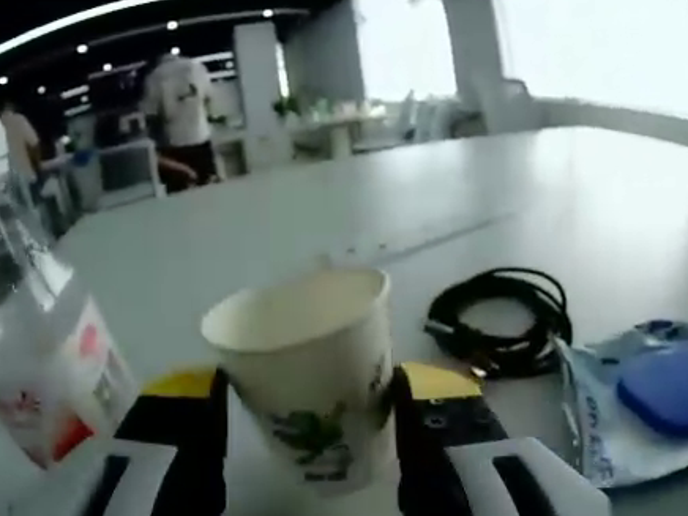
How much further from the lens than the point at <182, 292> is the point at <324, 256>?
Around 4.9 centimetres deeper.
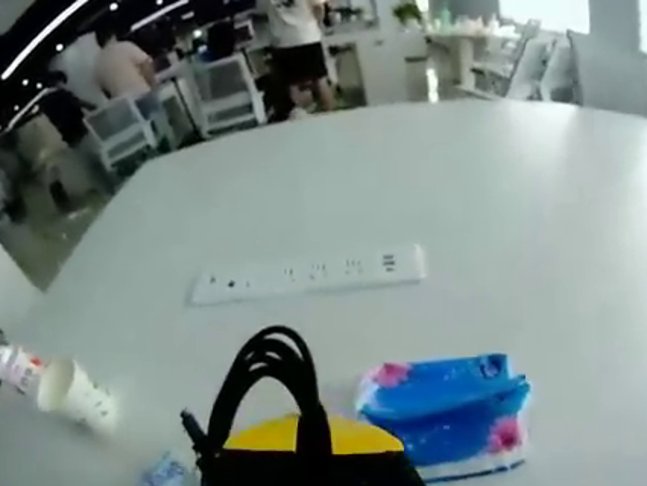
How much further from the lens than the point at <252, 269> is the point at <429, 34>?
Around 198.4 centimetres deeper.
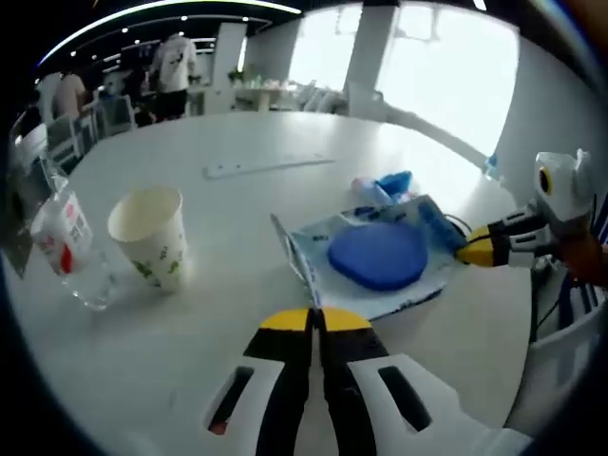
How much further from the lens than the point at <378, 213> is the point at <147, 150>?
Around 14.3 centimetres deeper.
